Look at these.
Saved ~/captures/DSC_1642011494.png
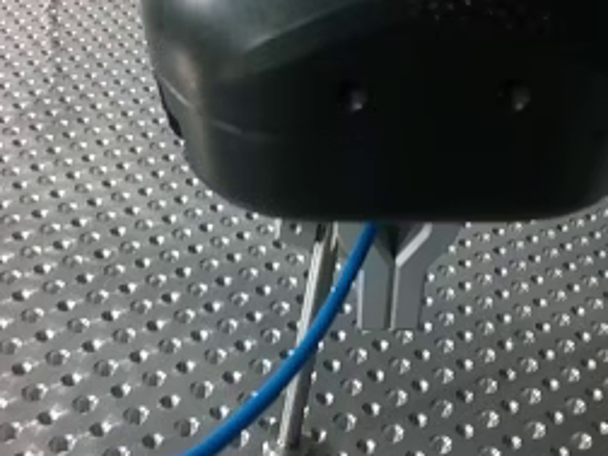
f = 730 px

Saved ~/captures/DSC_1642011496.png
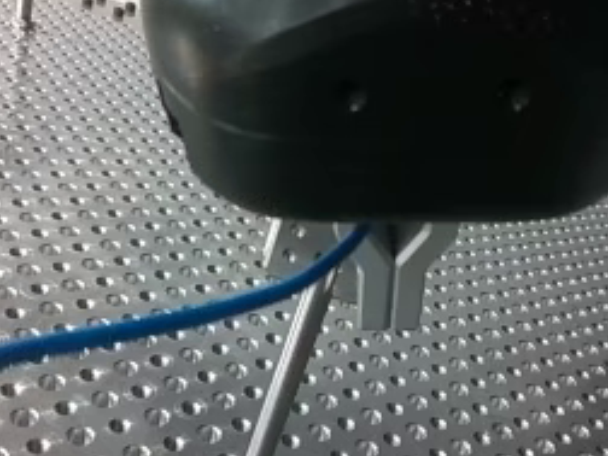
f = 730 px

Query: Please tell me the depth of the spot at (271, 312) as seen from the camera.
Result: Roughly 34.9 cm.
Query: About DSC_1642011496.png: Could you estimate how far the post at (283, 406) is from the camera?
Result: Close to 20.4 cm.
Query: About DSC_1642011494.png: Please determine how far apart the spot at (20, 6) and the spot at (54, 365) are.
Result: Roughly 39.2 cm in a straight line.
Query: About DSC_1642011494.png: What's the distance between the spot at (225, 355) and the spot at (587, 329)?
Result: 18.5 cm
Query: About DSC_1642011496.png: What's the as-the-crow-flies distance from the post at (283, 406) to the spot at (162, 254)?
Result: That's roughly 18.1 cm.
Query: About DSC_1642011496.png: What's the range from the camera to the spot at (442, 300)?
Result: About 40.8 cm from the camera.
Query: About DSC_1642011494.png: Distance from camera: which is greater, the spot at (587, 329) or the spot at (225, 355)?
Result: That would be the spot at (587, 329).
